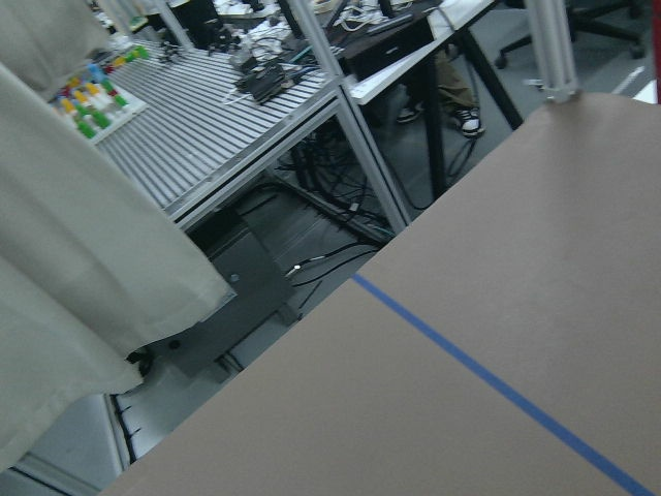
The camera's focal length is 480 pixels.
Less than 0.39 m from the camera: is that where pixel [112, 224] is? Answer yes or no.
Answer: no
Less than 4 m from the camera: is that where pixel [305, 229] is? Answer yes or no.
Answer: yes
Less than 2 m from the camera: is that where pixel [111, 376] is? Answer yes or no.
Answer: yes
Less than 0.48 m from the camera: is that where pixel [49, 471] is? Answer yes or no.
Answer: no
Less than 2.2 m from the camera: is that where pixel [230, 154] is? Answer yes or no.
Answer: yes
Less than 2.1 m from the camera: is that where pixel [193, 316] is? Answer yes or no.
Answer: yes
